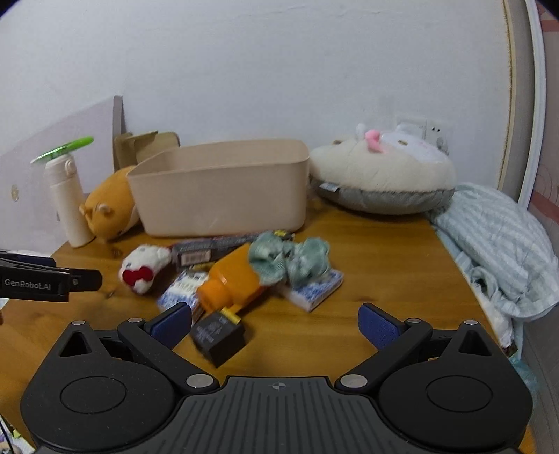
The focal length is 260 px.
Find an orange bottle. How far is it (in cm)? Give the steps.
Location: (231, 286)
Edges: (200, 303), (253, 269)
Size in the image = sqrt((253 - 200)^2 + (303 - 269)^2) = 63 px
Real size ≈ 6.4 cm
Depth = focal length * real size / size in the image = 260 * 6.4 / 63 = 26.4 cm
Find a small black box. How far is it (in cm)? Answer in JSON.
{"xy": [218, 336], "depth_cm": 20.8}
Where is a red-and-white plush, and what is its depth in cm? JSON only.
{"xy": [138, 271], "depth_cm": 27.2}
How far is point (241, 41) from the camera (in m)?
0.51
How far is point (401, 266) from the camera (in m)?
0.33
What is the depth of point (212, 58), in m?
0.53
